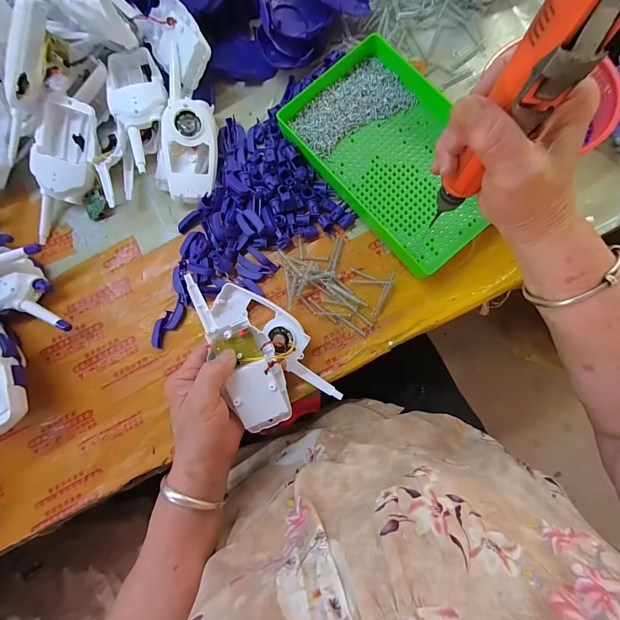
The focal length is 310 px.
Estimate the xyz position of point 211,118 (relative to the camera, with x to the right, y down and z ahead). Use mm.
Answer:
(-112, -218, 358)

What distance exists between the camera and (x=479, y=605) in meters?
0.16

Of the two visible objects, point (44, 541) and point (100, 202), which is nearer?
point (100, 202)

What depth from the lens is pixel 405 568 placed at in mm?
183

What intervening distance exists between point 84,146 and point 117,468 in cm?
36.3

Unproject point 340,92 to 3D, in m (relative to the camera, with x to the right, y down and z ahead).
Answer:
(0.035, -0.250, 0.361)

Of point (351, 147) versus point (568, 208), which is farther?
point (351, 147)

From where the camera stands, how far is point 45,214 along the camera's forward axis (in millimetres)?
375

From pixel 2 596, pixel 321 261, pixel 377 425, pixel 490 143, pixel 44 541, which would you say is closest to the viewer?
pixel 490 143

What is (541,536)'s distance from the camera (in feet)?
0.63

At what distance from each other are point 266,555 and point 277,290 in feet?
0.80

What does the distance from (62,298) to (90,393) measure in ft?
0.39

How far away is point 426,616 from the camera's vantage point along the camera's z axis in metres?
0.16

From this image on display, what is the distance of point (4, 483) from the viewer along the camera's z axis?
13.72 inches

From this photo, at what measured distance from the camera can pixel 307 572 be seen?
0.21 metres

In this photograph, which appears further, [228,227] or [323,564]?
[228,227]

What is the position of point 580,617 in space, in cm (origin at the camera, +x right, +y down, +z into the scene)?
(12.9, 14.7, 15.1)

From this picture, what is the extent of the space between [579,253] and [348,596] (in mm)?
269

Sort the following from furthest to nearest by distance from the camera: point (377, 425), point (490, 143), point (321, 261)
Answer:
point (321, 261)
point (377, 425)
point (490, 143)

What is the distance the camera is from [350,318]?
0.35 meters

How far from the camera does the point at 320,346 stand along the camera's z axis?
349 mm

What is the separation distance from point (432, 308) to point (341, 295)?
10.1 cm

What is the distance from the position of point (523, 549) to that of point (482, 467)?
109mm
